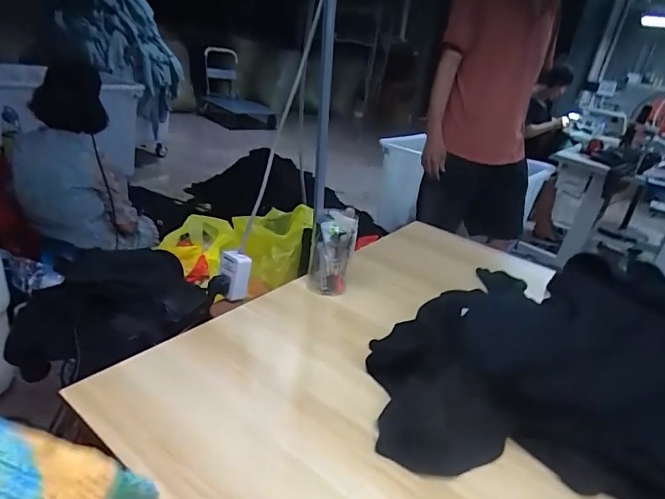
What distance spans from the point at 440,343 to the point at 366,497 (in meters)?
0.244

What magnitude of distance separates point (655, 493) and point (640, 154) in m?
2.401

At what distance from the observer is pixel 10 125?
184.7 cm

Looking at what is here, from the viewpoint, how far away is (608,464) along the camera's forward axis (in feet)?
1.657

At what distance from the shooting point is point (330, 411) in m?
0.575

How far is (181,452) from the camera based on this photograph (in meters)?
0.493

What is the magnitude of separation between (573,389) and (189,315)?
64.4 centimetres

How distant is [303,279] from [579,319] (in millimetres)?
491

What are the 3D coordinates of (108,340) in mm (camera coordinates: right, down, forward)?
(-430, 175, 830)

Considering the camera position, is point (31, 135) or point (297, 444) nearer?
point (297, 444)

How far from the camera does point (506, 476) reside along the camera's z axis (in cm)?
51.7

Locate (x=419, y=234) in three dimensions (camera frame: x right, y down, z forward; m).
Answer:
(0.226, -0.039, 1.118)

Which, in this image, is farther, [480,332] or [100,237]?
[100,237]

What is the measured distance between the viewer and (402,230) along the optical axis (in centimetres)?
115.6

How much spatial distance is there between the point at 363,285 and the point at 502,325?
33.4cm

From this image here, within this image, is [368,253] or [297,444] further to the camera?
[368,253]

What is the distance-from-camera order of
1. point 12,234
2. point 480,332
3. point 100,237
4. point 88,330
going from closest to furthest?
point 480,332 < point 88,330 < point 100,237 < point 12,234

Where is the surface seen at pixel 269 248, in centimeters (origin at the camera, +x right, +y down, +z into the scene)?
(-14.3, -0.2, 97.9)

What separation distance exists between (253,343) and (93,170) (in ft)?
3.697

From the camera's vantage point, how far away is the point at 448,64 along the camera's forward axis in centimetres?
158.7

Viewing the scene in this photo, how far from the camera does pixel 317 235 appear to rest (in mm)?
807

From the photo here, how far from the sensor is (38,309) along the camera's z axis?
907 millimetres

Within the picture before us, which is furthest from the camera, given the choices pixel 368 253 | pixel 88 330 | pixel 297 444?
pixel 368 253
